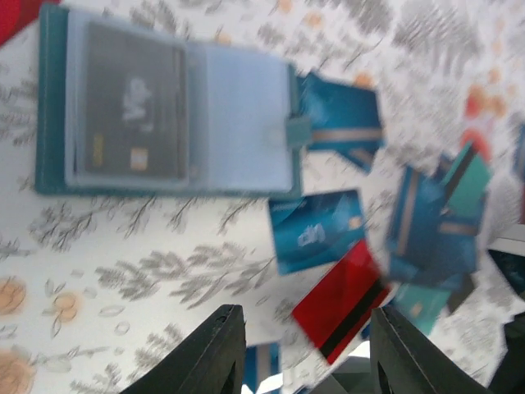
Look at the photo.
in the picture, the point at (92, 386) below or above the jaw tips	below
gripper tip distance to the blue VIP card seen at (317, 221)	17.4cm
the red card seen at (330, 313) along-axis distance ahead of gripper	13.0cm
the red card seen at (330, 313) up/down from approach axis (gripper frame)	down 11.9cm
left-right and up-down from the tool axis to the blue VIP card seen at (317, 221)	right 0.7cm and down 5.9cm
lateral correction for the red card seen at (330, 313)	right 1.7cm
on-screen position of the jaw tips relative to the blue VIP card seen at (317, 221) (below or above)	below
